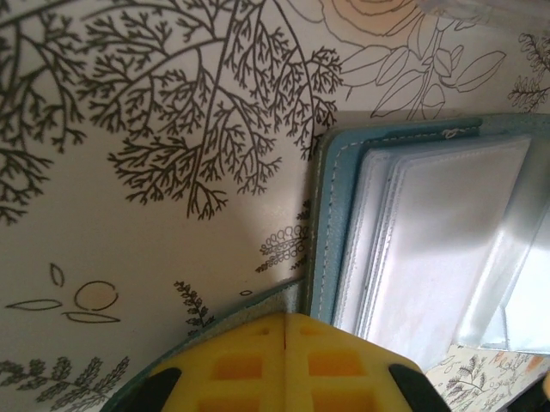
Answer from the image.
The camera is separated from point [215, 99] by 0.060 metres.
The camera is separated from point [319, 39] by 0.065 metres.
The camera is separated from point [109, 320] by 0.068 metres.
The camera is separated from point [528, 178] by 0.113 metres.
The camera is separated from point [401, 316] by 0.105 metres.
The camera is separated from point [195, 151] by 0.062 metres.
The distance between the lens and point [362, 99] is 0.077 metres.
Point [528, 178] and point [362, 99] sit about 0.076 metres from each other.
